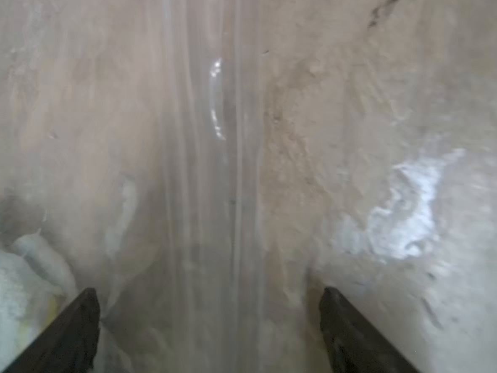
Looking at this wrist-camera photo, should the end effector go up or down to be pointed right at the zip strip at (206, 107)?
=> up
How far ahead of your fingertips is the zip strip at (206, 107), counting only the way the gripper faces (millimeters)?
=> 63
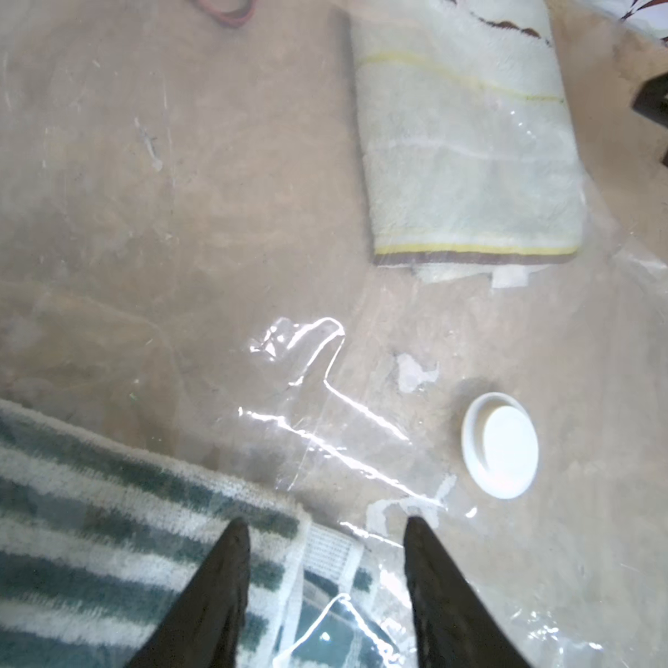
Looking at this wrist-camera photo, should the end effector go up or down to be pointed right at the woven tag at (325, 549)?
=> down
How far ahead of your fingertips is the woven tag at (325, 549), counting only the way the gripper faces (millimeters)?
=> 41
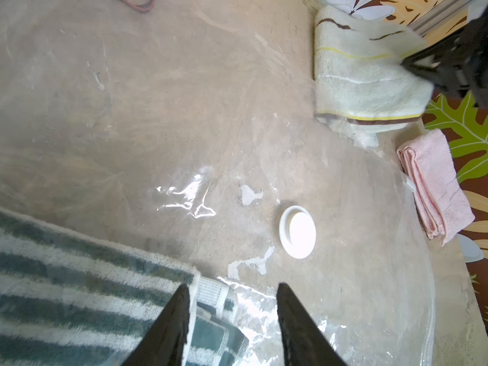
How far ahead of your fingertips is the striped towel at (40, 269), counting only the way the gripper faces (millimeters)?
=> 17
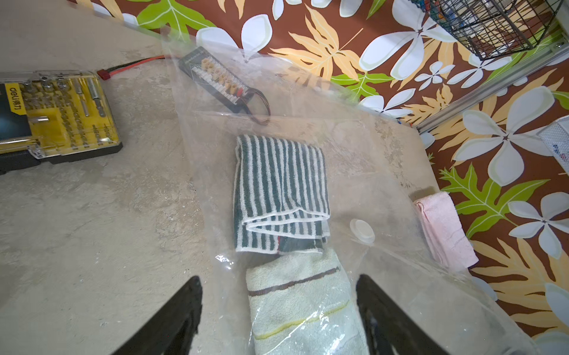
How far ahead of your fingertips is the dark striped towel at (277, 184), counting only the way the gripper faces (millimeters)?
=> 241
